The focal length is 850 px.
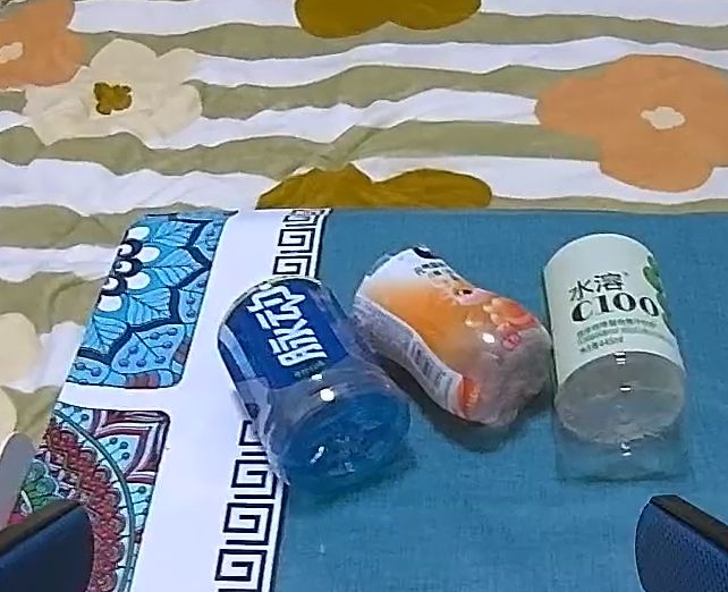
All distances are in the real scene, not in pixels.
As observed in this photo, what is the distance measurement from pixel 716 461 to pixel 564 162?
0.556m

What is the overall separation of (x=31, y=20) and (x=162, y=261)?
3.049ft

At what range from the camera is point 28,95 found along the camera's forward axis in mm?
1096

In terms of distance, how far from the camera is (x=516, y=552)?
0.353 metres

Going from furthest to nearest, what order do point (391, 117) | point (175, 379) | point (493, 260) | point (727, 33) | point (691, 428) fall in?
1. point (727, 33)
2. point (391, 117)
3. point (493, 260)
4. point (175, 379)
5. point (691, 428)

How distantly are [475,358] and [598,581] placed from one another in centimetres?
11.2

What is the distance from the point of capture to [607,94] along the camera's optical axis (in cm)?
96.7

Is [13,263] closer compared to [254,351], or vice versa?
[254,351]

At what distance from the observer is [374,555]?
0.359m

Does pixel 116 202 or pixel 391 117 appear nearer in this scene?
pixel 116 202

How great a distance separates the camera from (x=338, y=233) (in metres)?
0.524

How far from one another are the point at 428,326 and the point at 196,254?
0.621 feet

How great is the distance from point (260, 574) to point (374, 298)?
5.55 inches

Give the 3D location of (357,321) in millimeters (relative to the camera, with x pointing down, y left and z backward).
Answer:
(13, 3, -419)

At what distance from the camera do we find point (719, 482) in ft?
1.208

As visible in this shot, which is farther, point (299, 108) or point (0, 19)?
point (0, 19)

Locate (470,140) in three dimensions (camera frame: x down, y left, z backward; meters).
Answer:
(-0.173, -0.117, -0.923)

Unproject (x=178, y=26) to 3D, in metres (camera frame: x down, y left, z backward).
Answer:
(-0.394, 0.270, -1.173)

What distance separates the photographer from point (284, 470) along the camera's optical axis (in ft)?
1.180

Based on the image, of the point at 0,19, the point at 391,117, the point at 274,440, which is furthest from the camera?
the point at 0,19

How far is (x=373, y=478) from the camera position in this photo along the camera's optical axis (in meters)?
0.387

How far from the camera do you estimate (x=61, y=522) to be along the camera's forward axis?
12.5cm

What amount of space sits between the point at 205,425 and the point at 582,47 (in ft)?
2.712
